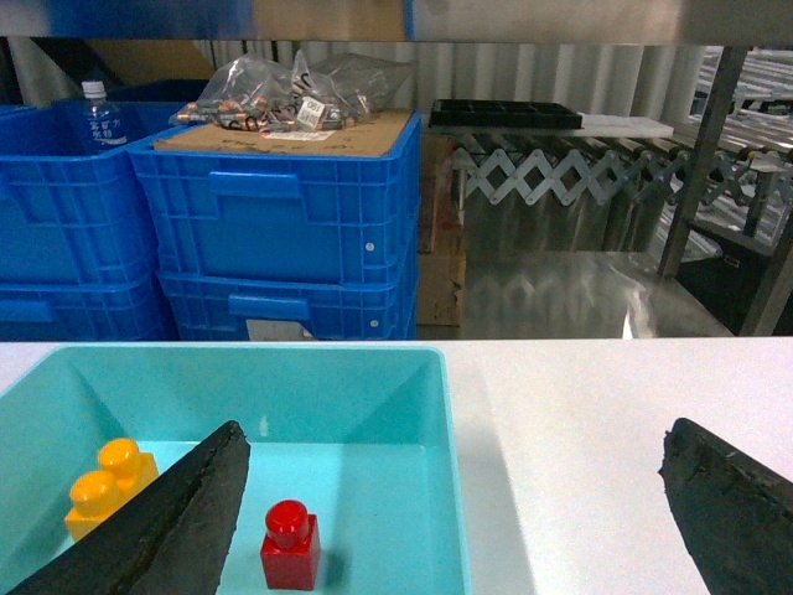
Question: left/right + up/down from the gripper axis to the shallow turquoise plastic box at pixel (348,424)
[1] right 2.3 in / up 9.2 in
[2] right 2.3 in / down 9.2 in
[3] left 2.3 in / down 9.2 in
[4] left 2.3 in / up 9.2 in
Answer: 3

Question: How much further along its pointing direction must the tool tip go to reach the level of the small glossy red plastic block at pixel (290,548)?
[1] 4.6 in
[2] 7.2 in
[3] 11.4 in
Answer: 1

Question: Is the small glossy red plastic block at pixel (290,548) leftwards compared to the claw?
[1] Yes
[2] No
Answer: 1

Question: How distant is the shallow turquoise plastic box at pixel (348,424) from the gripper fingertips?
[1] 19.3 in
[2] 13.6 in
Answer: 2

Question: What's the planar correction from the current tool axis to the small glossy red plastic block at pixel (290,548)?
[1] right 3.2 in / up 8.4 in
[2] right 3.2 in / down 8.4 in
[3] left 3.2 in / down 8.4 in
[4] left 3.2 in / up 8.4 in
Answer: 3

